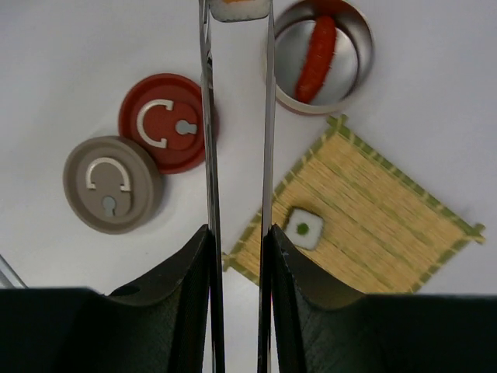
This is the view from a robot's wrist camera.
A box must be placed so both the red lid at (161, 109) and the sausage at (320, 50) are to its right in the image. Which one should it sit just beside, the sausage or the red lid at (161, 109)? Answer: the red lid
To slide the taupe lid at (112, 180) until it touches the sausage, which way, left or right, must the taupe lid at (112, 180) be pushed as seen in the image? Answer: right
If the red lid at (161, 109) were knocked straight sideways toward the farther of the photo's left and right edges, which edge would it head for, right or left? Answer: right
